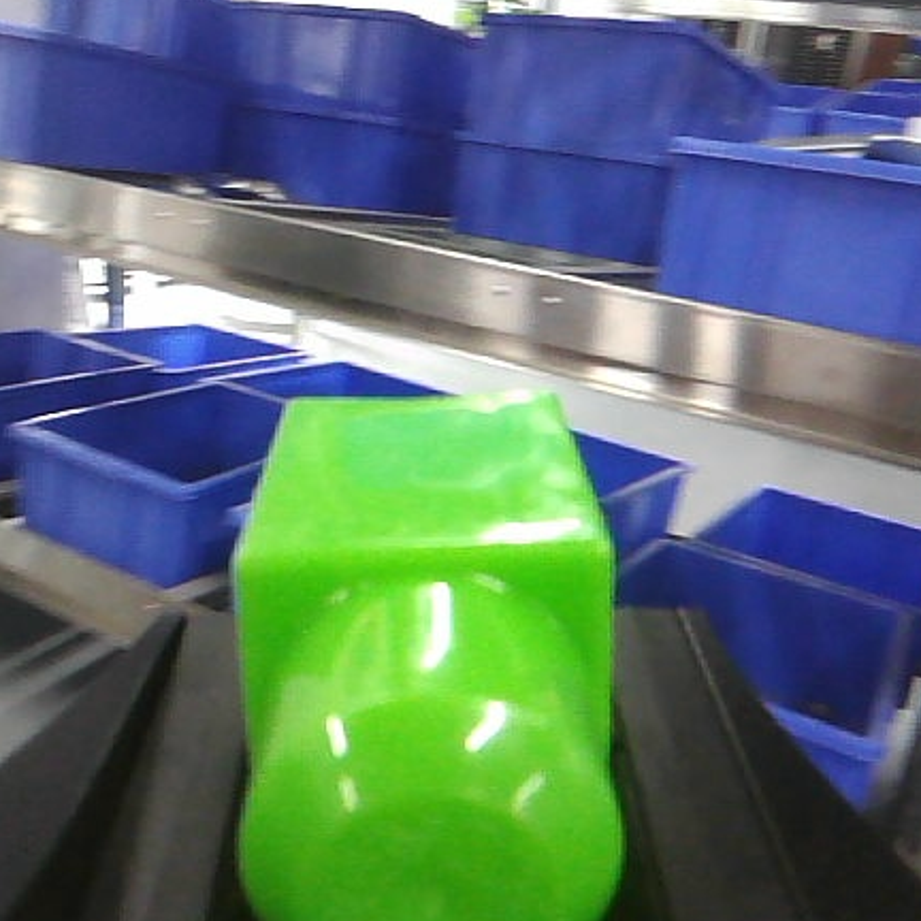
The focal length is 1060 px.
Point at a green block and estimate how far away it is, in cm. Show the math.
Pixel: (395, 536)
Edge pixels: (242, 673), (612, 665)
Size in the image = √((612 - 242)² + (673 - 665)²) = 370 px
True size ≈ 3.1 cm
Distance from the camera = focal length × true size / size in the image = 1060 × 3.1 / 370 = 8.9 cm
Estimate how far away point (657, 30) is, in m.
1.404
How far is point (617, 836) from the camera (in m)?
0.082
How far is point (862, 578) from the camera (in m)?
1.840
